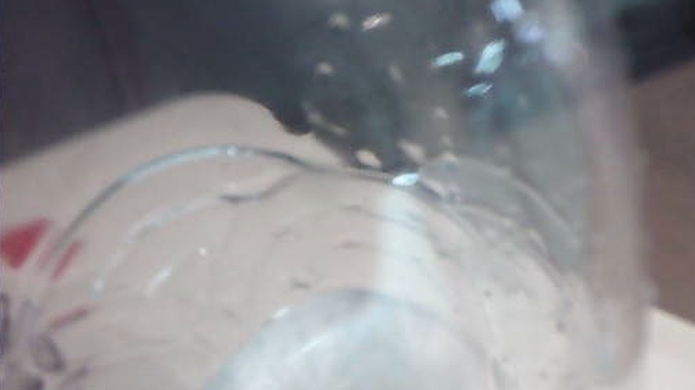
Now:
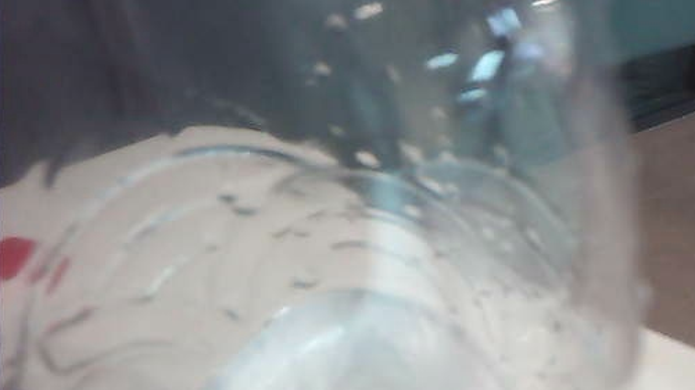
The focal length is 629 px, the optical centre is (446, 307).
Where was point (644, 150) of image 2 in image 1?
[642, 105]
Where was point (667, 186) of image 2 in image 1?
[667, 141]
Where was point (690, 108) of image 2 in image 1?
[689, 59]
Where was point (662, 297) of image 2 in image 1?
[661, 255]
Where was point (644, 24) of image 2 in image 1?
out of view
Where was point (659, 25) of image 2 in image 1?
out of view
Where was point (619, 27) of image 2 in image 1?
out of view
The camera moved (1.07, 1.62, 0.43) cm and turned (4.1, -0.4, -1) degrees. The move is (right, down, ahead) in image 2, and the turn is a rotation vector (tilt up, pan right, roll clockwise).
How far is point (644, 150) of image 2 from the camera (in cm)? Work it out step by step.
In image 1: (642, 105)
Lens distortion: small
Corrected for the turn = (642, 105) rotated by (-4.1, 0.4, 1) degrees = (646, 157)
Parallax in y = 157 - 150 = 7 px, too small to triangulate
Estimated depth ~ 204.8 cm
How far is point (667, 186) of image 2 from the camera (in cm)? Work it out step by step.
In image 1: (667, 141)
Lens distortion: small
Corrected for the turn = (667, 141) rotated by (-4.1, 0.4, 1) degrees = (671, 192)
Parallax in y = 192 - 186 = 6 px, too small to triangulate
Estimated depth ~ 185.4 cm
